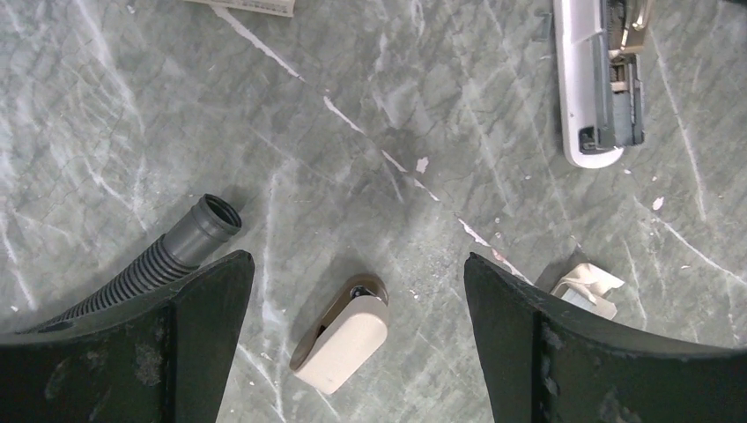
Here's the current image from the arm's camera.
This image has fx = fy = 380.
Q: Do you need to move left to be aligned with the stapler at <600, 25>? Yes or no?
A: No.
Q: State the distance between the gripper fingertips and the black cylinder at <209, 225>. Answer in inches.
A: About 3 inches.
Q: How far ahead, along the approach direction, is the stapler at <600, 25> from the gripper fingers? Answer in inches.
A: About 4 inches.
